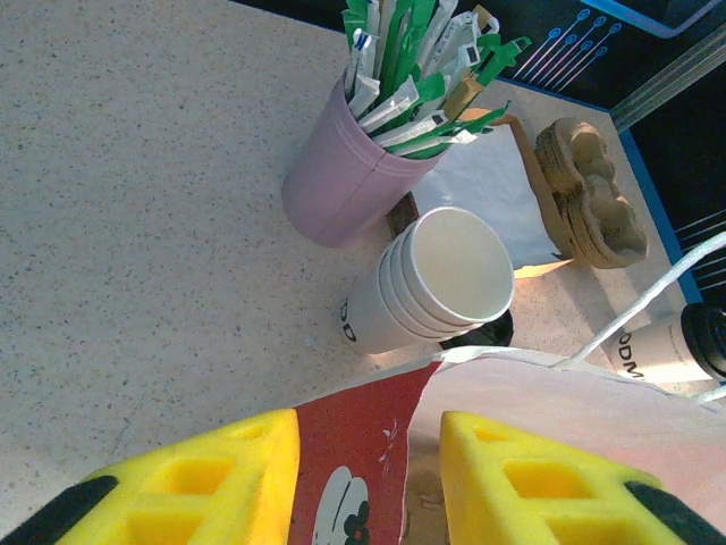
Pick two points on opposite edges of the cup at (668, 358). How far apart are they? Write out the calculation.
Physical size ≈ 7.7 cm
Edge pixels: (666, 319), (670, 382)
Size in the image = √((670 - 666)² + (382 - 319)²) = 63 px
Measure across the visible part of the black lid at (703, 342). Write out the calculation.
Physical size ≈ 7.2 cm
Edge pixels: (703, 303), (703, 368)
Size in the image = 368 - 303 = 65 px
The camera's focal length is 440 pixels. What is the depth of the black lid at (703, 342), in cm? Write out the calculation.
Distance from the camera = focal length × physical size / size in the image = 440 × 7.2 / 65 = 48.7 cm
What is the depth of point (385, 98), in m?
0.30
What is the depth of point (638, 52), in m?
0.73
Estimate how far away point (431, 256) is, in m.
0.35
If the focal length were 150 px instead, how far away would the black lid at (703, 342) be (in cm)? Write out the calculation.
Distance from the camera = focal length × physical size / size in the image = 150 × 7.2 / 65 = 16.6 cm
